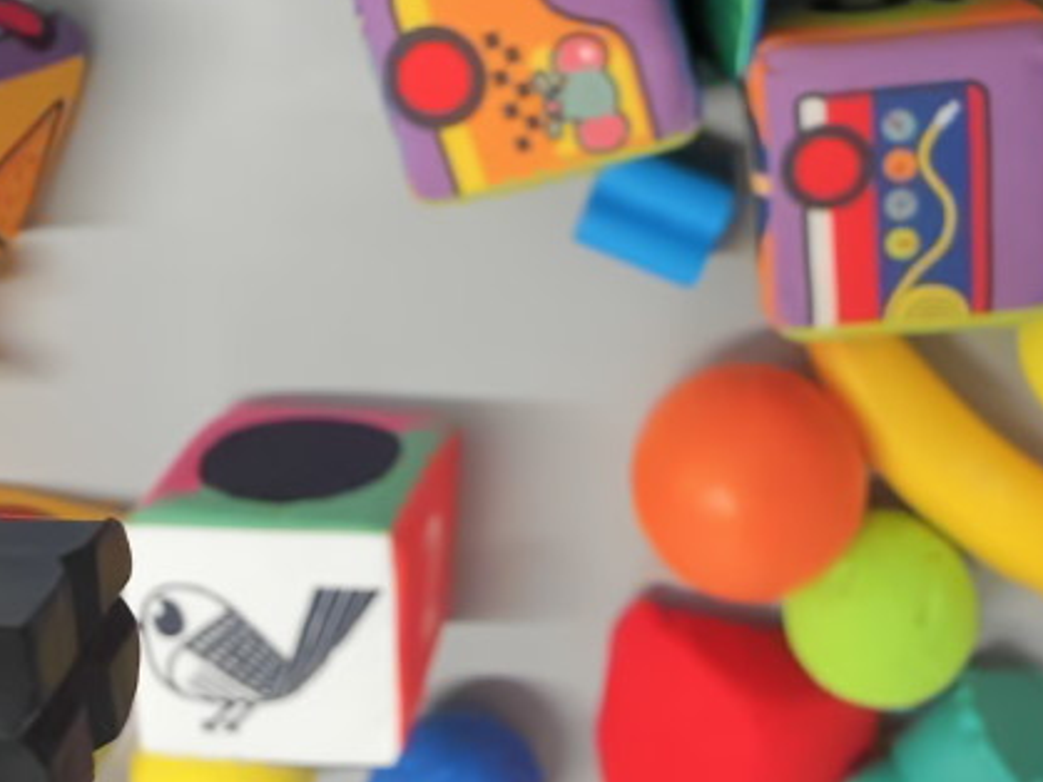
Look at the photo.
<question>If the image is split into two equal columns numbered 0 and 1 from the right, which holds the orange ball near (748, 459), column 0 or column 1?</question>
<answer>column 0</answer>
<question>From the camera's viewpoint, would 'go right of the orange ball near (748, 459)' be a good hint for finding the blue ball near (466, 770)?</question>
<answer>no</answer>
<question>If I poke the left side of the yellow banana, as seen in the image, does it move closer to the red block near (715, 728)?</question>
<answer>no</answer>
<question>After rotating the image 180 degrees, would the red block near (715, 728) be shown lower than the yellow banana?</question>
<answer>no</answer>
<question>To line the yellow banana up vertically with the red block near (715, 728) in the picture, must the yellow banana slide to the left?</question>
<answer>yes</answer>
